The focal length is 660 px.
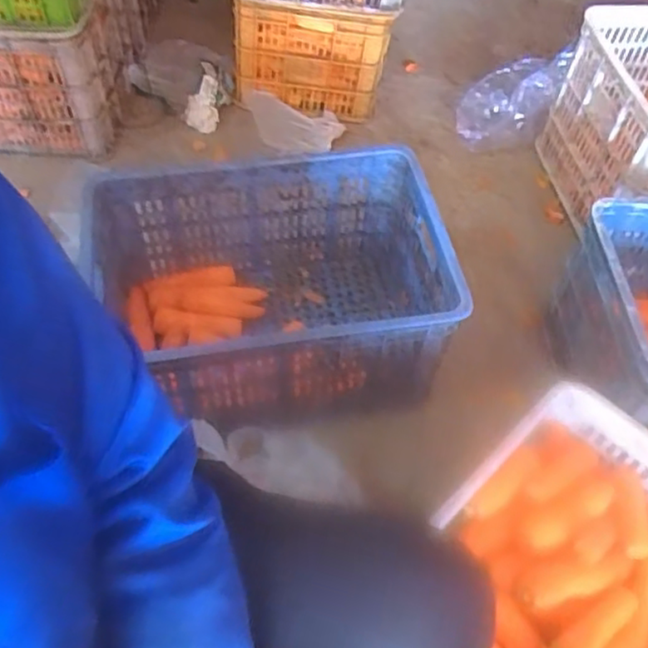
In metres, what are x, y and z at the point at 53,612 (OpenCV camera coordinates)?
(-0.117, 0.124, 0.282)

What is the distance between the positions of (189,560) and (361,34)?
4.281ft

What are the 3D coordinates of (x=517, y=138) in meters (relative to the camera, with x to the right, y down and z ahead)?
(0.456, -0.437, 1.547)

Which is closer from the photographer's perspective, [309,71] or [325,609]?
[325,609]

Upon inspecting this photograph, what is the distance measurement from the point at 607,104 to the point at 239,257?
805 millimetres

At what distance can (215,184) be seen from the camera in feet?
3.57

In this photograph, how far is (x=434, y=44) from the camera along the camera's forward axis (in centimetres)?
189.9

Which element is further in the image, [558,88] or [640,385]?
[558,88]

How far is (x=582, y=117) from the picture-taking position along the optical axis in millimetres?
1408

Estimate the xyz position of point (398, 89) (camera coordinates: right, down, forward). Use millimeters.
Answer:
(200, -628, 1758)

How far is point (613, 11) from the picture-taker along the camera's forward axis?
139.8 centimetres

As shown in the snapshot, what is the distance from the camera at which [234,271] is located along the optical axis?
4.142 ft

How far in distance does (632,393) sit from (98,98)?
3.893ft

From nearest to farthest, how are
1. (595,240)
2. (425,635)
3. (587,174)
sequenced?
(425,635) < (595,240) < (587,174)

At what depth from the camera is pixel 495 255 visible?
1413 mm

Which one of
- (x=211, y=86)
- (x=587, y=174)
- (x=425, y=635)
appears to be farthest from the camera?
(x=211, y=86)

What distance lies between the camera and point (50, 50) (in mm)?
1242

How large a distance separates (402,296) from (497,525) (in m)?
0.54

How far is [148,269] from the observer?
47.17 inches

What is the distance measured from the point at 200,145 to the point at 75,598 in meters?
1.36

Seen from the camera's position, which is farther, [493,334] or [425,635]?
[493,334]

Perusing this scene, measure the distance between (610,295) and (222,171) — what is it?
64.4cm

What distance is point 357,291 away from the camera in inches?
50.08
